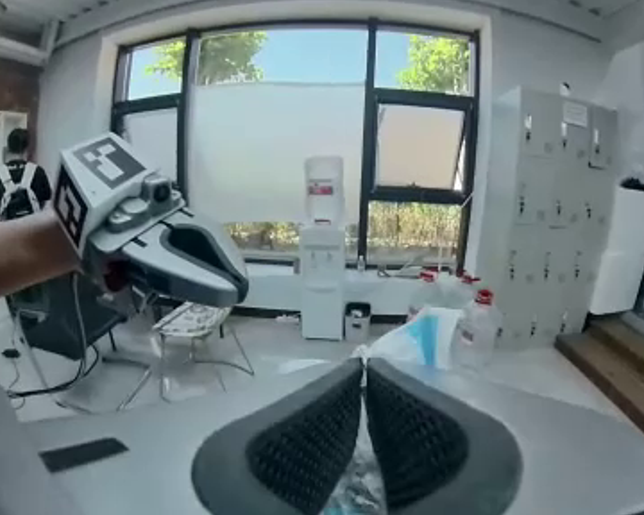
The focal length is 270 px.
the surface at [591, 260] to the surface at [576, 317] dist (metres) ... 0.56
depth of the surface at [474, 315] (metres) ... 1.78
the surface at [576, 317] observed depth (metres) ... 1.81
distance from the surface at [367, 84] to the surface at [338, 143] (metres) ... 0.65
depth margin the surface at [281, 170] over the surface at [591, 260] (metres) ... 1.01
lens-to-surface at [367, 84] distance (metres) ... 2.26
